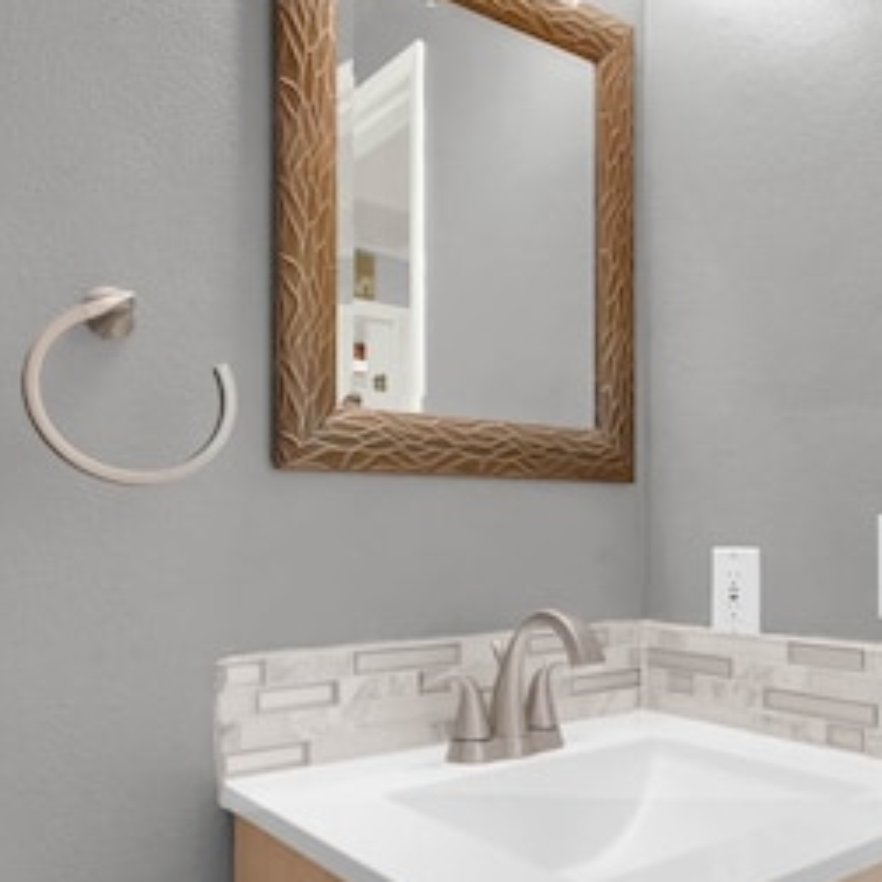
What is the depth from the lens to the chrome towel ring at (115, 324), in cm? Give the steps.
Edge pixels: (38, 333), (210, 464)
Actual span across the line of sight ≈ 20.2 cm
Span in pixels = √((210 − 38)² + (464 − 333)²) = 216 px
Focal length ≈ 900 px
Distance from the camera = focal length × actual span ÷ span in pixels = 900 × 20.2 ÷ 216 = 84.2 cm
